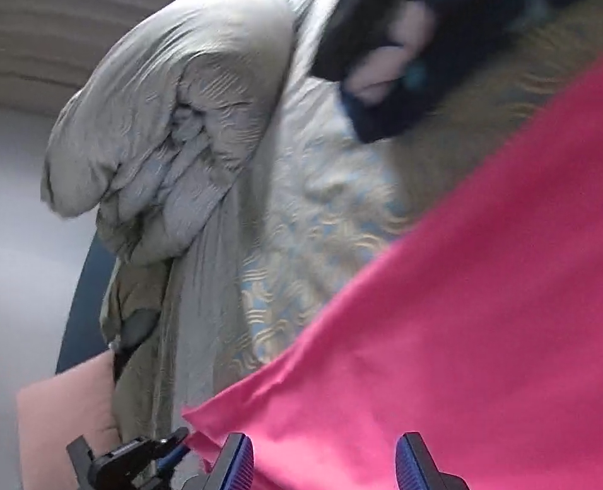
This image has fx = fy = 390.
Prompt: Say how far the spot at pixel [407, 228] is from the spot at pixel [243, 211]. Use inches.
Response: 15.0 in

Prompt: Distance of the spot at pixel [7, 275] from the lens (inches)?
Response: 49.2 in

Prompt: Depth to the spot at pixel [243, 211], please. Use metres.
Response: 0.597 m

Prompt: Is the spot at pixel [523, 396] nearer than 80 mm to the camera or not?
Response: no

